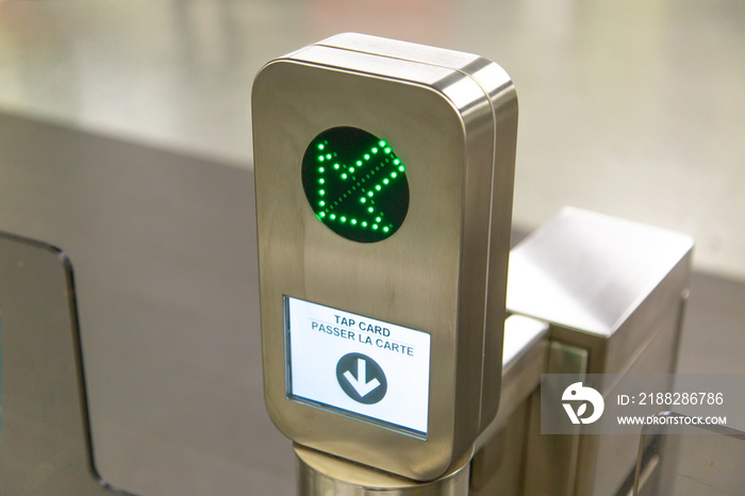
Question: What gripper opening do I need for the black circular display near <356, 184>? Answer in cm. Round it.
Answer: 9 centimeters

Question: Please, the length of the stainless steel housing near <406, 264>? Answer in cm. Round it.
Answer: 31 centimeters

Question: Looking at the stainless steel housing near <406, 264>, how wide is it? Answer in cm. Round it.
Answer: 18 centimeters

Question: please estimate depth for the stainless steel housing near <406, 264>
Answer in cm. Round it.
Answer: 102 centimeters

